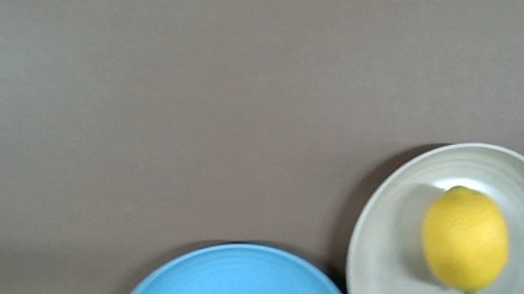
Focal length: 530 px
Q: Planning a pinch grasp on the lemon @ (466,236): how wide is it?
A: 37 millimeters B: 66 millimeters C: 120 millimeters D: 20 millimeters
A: B
